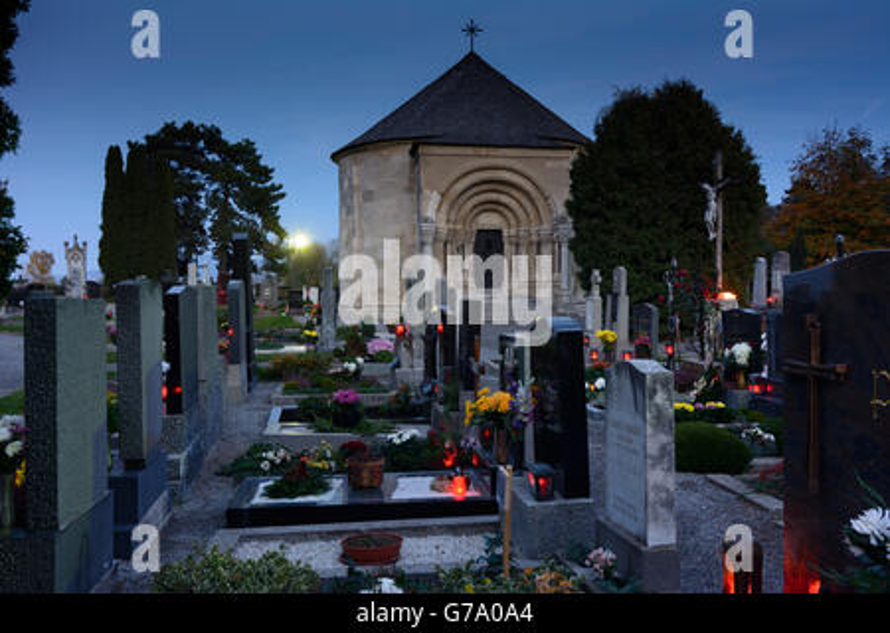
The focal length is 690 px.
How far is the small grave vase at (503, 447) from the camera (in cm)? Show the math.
Endpoints: (501, 429), (502, 464)
Real span ≈ 37.7 cm
Span in the image = √((502 − 501)² + (464 − 429)²) = 35 px
Depth = focal length × real span / span in the image = 690 × 37.7 / 35 = 743.2 cm
